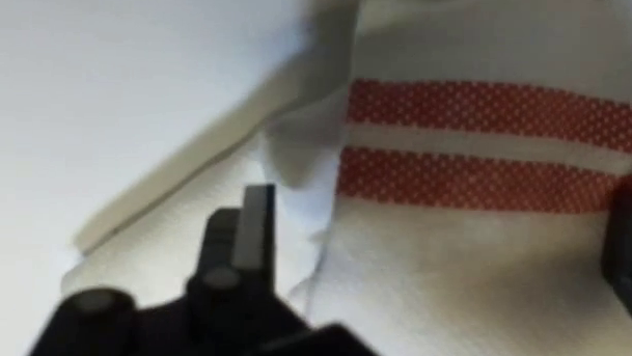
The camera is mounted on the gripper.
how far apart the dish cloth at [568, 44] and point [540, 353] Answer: 7.6 cm
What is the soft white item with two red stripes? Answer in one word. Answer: Cloth
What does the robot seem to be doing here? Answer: It seems to be handling or folding a cloth on a white surface.
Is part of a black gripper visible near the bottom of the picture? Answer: Yes, it is.
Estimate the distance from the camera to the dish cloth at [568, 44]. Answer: 15.5 cm
